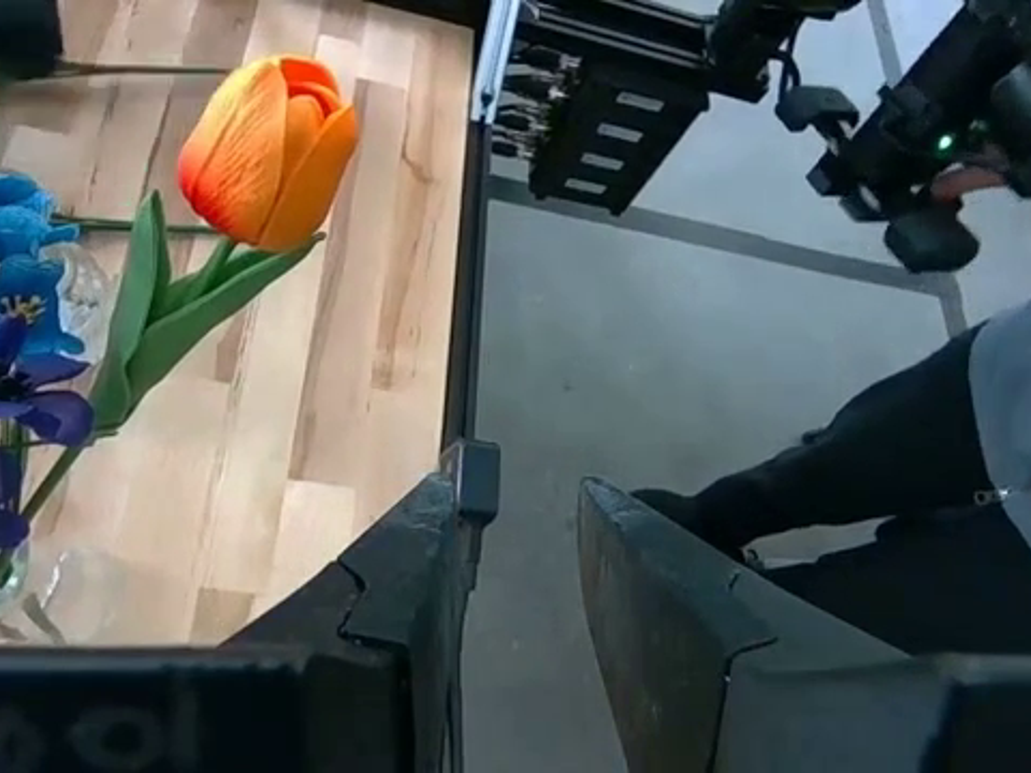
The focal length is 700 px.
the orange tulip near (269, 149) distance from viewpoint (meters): 0.15
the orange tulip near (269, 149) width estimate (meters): 0.03
